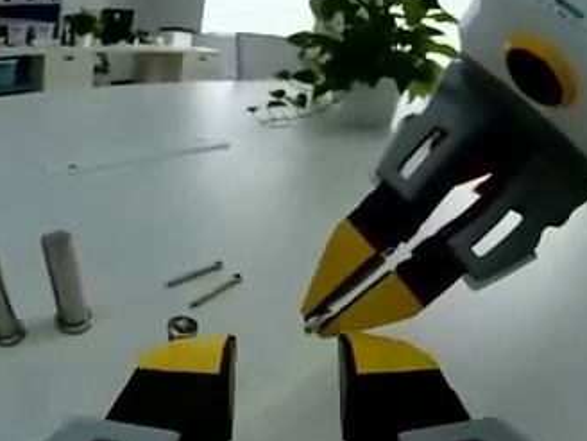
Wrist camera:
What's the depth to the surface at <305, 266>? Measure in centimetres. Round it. roughly 32 cm
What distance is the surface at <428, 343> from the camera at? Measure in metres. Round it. roughly 0.25 m
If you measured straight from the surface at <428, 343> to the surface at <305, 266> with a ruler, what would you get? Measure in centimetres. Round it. roughly 12 cm
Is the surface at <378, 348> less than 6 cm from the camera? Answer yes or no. no
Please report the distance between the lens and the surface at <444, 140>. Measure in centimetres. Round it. roughly 14 cm
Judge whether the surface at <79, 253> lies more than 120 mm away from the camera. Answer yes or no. yes
